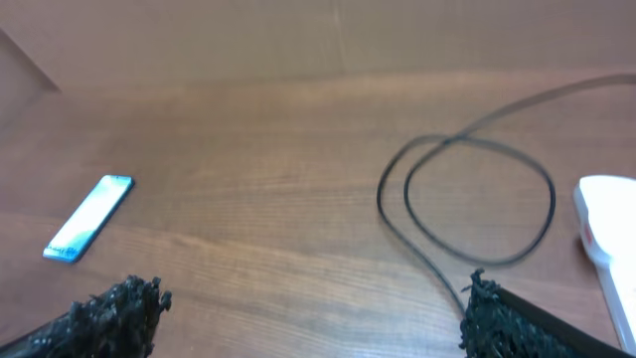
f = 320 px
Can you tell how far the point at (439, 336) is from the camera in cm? 31.3 cm
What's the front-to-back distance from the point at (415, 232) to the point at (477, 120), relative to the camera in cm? 8.9 cm
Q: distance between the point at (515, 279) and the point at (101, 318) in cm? 37.0 cm
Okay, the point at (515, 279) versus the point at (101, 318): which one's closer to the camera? The point at (101, 318)
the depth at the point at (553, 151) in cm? 41.5 cm
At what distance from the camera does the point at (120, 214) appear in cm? 52.2 cm
